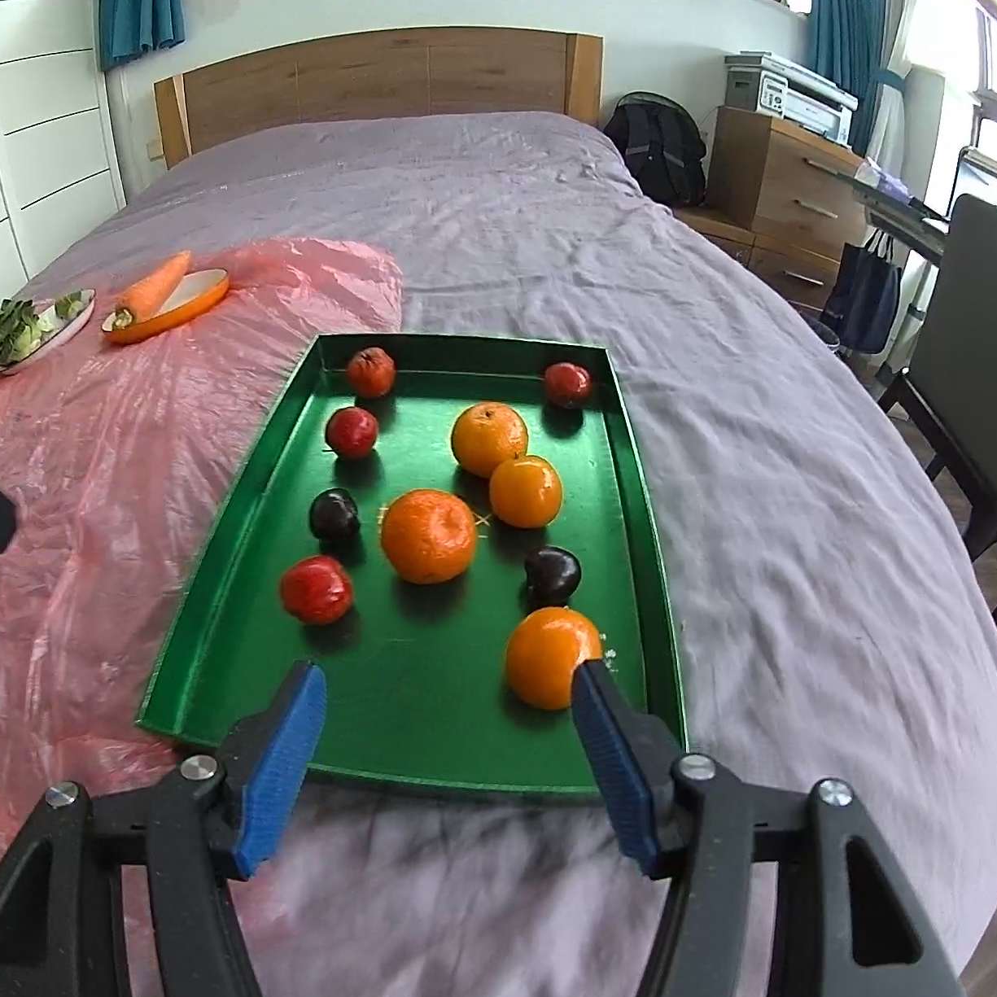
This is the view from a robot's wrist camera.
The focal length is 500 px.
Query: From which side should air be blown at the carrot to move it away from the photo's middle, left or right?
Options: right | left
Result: right
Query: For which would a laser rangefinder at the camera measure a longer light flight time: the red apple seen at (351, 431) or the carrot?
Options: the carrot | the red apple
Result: the carrot
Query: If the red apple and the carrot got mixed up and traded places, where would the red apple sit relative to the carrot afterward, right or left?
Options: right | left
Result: left
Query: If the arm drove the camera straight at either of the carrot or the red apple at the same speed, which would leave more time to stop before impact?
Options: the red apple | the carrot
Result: the carrot
